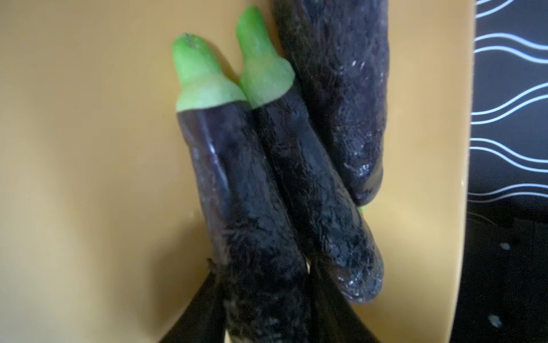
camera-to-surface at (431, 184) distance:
109 millimetres
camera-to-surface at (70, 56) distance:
52 millimetres
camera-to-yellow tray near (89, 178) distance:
58 millimetres
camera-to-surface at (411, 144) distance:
108 millimetres
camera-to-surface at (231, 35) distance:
78 millimetres
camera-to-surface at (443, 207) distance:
109 millimetres
